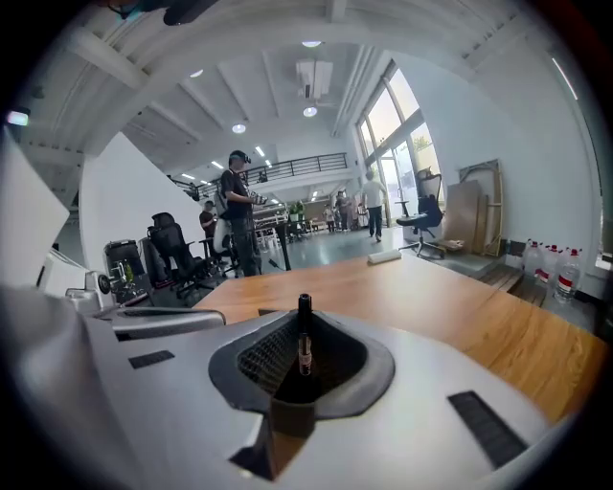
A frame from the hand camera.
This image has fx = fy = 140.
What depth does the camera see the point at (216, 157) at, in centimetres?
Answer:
Roughly 547.2cm.
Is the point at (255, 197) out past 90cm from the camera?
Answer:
yes
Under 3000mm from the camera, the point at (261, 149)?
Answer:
no
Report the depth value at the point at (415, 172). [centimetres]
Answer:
Approximately 268.7cm.
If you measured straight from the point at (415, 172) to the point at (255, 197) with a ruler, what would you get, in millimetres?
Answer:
Approximately 3458mm.
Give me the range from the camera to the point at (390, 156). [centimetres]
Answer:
359.5cm or so.
